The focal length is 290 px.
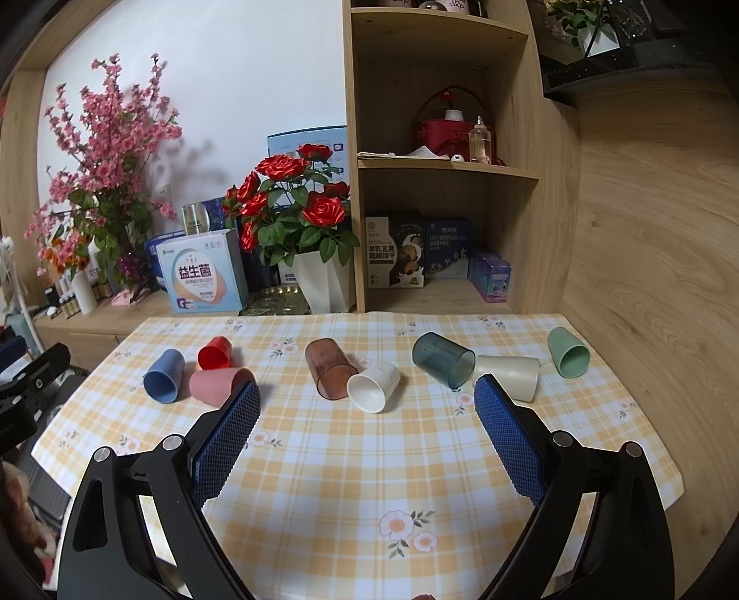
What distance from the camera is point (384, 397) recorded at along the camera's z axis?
15.32 inches

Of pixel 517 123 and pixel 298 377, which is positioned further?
pixel 517 123

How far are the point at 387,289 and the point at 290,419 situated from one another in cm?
55.1

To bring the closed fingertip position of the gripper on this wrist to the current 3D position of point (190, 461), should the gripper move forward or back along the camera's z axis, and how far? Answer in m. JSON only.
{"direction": "back", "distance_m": 0.068}

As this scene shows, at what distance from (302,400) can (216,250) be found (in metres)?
0.511

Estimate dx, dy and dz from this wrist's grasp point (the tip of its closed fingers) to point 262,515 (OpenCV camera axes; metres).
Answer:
(-0.122, 0.211, 0.126)

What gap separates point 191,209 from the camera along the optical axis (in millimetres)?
757

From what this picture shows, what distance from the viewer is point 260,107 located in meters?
0.757

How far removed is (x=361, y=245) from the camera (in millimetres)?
608

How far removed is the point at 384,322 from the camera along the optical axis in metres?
0.651

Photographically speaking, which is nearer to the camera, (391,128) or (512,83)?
(512,83)

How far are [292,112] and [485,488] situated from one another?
42.27 inches

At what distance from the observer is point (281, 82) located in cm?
71.4

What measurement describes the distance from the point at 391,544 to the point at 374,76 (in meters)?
1.083

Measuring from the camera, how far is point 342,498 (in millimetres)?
285

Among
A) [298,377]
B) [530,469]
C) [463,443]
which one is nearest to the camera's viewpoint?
[530,469]

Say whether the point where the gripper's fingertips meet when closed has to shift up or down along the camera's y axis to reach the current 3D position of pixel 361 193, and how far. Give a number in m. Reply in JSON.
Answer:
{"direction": "up", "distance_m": 0.276}

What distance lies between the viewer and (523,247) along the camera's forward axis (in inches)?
24.92

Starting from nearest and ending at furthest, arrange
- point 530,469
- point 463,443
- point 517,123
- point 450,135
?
point 530,469 < point 463,443 < point 517,123 < point 450,135

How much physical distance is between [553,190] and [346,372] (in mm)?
599

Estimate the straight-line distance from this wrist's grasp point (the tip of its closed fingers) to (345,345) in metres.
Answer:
0.451

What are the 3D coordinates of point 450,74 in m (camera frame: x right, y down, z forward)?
(0.274, -0.744, 0.656)

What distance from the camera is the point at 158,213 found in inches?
36.83

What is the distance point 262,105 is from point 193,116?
0.301 meters

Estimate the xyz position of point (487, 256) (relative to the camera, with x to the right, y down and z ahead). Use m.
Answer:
(0.361, -0.147, 0.783)

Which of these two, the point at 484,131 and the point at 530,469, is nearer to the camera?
the point at 530,469

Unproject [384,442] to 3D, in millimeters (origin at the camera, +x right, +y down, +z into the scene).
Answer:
(27, 187, 361)
